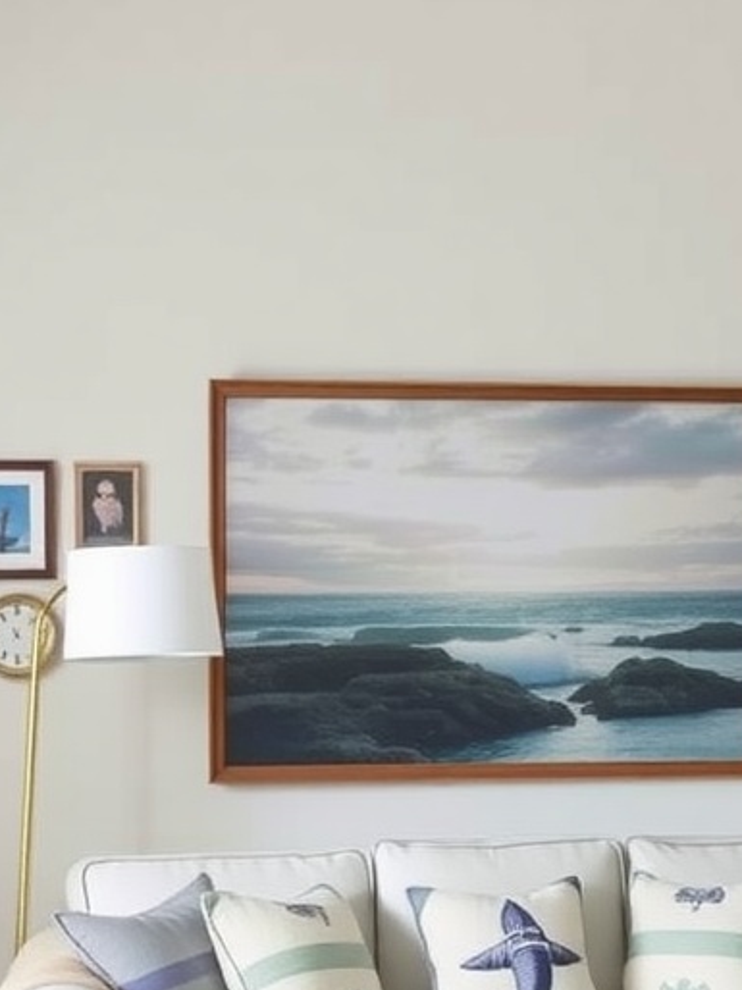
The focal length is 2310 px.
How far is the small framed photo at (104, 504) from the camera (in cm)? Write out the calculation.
Opposite edges: (107, 463), (107, 547)
Physical size ~ 19.5 cm
Apparent size = 547 - 463 = 84 px
Distance = focal length * physical size / apparent size = 2310 * 19.5 / 84 = 536.2 cm
